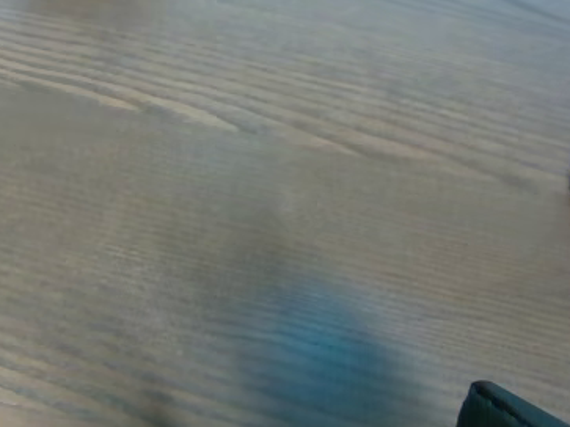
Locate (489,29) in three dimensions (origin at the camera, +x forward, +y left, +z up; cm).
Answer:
(43.8, -16.2, 14.9)

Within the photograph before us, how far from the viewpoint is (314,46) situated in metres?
0.377

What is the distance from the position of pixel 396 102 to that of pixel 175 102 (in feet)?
0.480

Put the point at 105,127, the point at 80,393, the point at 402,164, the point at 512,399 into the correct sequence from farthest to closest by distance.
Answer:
1. the point at 402,164
2. the point at 105,127
3. the point at 80,393
4. the point at 512,399

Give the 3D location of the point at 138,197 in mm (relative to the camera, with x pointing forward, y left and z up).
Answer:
(259, 76, 9)

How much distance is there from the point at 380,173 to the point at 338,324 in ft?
0.346

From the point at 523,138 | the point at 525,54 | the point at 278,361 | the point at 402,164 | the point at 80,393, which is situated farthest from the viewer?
the point at 525,54

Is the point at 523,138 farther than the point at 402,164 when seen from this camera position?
Yes

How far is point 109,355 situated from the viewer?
0.203 meters

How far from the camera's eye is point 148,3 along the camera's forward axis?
1.224 feet

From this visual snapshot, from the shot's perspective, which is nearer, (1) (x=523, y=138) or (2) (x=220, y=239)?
(2) (x=220, y=239)

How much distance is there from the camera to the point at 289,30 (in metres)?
0.383

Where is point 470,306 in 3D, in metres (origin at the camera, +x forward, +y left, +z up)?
(0.257, -0.088, -0.045)

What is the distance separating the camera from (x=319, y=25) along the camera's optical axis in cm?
39.5

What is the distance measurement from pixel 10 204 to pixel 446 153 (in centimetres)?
25.2

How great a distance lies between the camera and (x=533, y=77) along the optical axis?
402 mm

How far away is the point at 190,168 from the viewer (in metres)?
0.278

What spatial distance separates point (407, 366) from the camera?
23.0 cm

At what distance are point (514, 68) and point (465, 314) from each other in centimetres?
23.3

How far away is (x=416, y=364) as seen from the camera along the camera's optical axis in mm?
231

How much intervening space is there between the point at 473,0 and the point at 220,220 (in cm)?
33.7

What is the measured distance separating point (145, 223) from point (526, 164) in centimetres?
23.7
